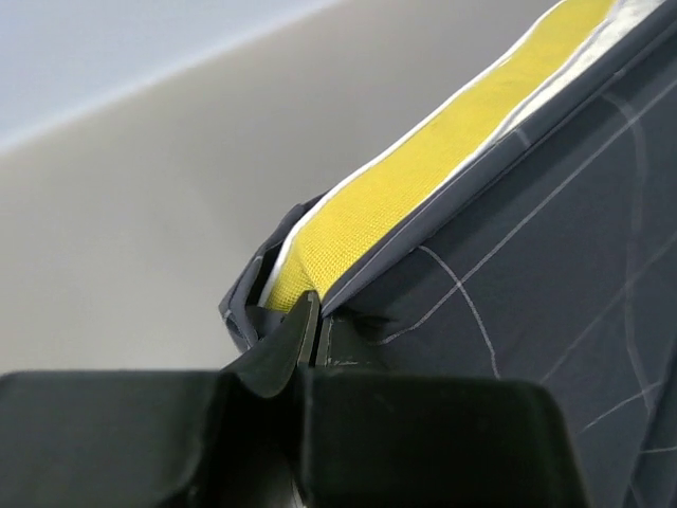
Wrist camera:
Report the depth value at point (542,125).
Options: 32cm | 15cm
15cm
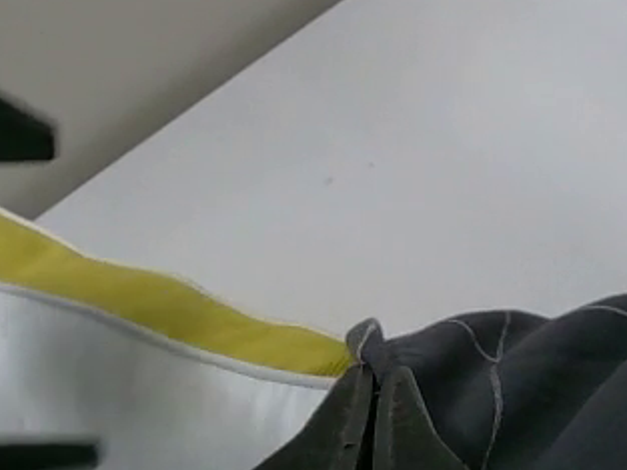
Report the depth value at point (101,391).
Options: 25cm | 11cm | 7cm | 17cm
25cm
